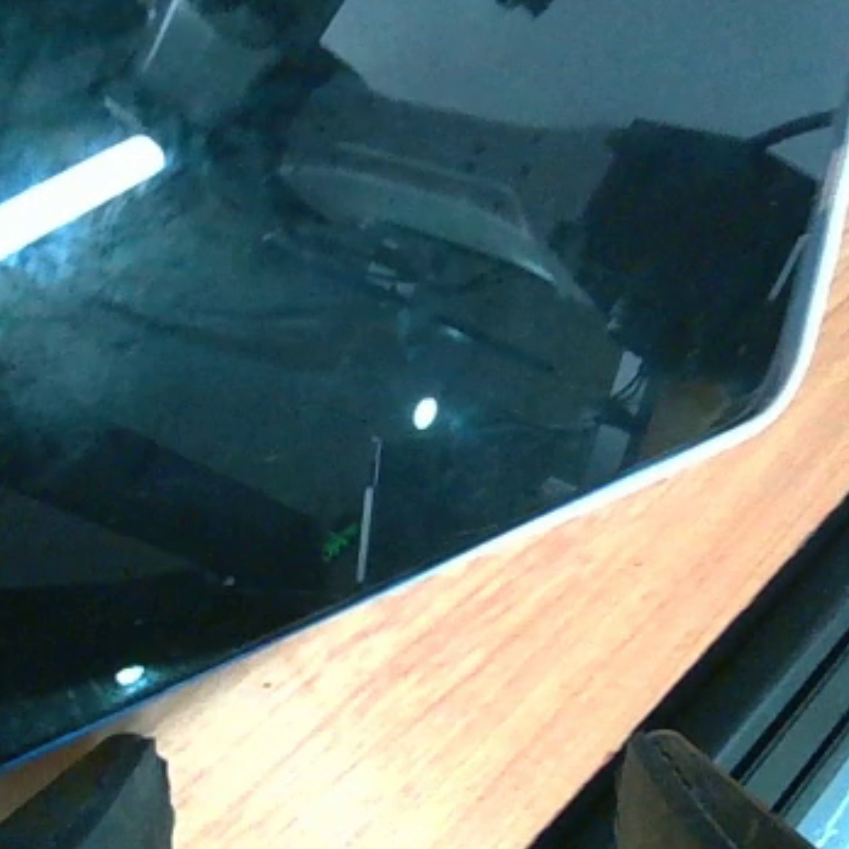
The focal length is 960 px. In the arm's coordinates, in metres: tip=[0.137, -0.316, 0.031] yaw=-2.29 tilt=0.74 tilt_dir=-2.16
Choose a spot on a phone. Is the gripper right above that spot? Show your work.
Phone: pixel (140, 254)
Spot straight below the gripper: (265, 696)
Offset right in the image ~ -0.011 m
Offset up in the image ~ 0.052 m
Image right, in the arm's axes = (cos(yaw), sin(yaw)) = (cos(-2.29), sin(-2.29)) = (-0.659, -0.752)
Image up, in the arm's axes = (-sin(yaw), cos(yaw)) = (0.752, -0.659)
Move = offset right * image right + offset up * image up = -0.011 * (-0.659, -0.752) + 0.052 * (0.752, -0.659) = (0.046, -0.026) m
Target = tip + move = (0.137, -0.316) + (0.046, -0.026) = (0.183, -0.342) m
Distance to move = sqrt(0.046**2 + (-0.026)**2) = 0.053 m
Lined up (within 0.02 m)? 0.053 >= 0.02, so no
